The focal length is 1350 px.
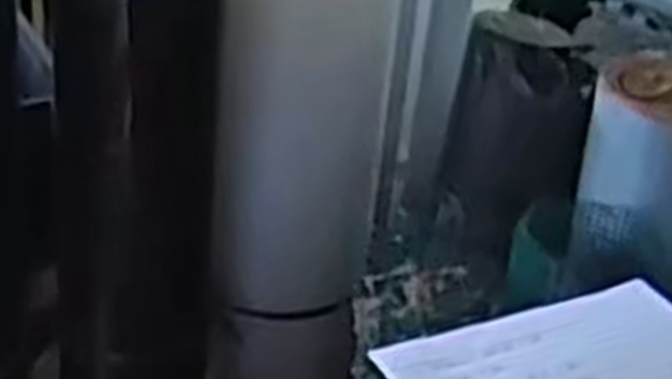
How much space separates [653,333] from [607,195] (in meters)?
0.393

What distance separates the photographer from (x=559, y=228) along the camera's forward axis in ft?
3.893

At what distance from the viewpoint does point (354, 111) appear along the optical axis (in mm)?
1564

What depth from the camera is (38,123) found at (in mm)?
1410

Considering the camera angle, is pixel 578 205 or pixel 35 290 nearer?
pixel 578 205

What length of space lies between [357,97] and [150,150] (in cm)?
31.2

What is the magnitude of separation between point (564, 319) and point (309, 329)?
0.913m

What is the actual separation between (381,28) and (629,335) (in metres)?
0.852

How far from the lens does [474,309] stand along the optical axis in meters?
1.040

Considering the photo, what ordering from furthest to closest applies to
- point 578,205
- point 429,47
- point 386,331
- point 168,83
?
point 429,47, point 168,83, point 578,205, point 386,331

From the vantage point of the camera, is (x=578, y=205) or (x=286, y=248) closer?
(x=578, y=205)

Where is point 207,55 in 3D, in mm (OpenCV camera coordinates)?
(-127, -133, 1335)

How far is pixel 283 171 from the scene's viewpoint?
1557mm

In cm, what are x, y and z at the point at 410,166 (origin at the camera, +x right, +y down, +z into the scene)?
(10.9, -3.4, 194.8)

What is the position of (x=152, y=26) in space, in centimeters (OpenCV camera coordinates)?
(-17.1, -15.2, 125.2)

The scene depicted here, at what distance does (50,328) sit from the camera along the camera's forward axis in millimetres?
1540

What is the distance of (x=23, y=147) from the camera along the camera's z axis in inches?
55.40

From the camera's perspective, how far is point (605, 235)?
1.110 meters

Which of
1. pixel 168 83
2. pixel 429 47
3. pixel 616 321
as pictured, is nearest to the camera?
pixel 616 321

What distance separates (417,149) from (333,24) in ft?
1.644

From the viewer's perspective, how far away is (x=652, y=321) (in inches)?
28.82

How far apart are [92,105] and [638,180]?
21.85 inches

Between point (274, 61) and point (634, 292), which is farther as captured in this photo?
point (274, 61)
